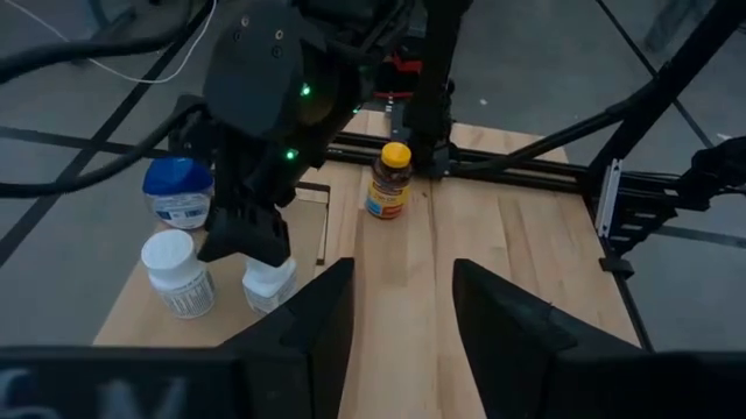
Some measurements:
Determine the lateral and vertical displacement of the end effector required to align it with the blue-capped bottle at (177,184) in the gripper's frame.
21.8 cm to the left / 5.0 cm down
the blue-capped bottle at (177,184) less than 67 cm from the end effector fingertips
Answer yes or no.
Yes
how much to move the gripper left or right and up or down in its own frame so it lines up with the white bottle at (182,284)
18.9 cm to the left / 12.5 cm down
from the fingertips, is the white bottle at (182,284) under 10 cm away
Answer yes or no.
No
